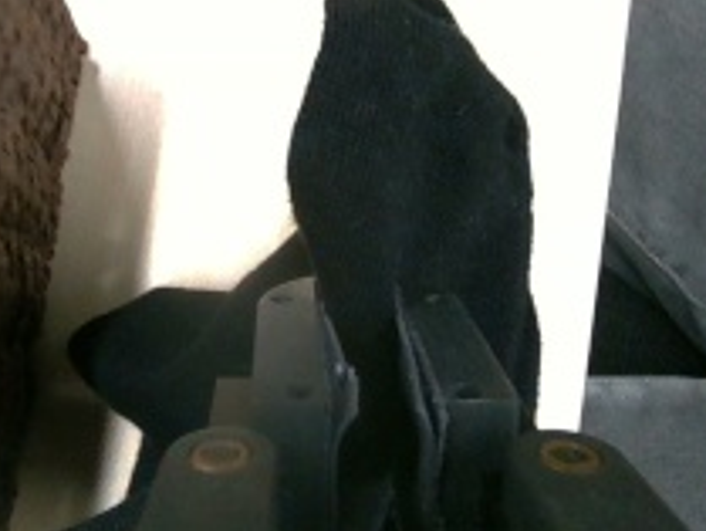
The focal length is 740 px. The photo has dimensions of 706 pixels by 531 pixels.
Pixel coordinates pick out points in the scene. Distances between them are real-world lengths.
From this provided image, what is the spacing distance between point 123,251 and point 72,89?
0.158ft

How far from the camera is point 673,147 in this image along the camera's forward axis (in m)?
0.383

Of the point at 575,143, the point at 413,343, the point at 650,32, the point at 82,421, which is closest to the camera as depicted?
the point at 413,343

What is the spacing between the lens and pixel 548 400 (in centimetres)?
24.2

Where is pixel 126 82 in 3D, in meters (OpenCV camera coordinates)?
(-0.068, -0.055, 0.216)

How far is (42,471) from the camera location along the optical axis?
201 millimetres

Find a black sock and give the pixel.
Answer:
[410,174]

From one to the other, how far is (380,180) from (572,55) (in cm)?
17.1

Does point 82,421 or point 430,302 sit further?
point 82,421

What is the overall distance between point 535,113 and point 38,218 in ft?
0.527

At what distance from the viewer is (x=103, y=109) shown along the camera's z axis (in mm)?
214

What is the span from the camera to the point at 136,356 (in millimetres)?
186

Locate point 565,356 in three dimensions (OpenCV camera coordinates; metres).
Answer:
(0.069, 0.030, 0.246)

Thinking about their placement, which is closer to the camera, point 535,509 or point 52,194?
point 535,509

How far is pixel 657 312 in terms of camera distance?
475mm

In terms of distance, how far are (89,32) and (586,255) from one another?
0.173 m

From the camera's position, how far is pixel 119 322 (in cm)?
19.6

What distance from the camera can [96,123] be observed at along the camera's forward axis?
0.213m
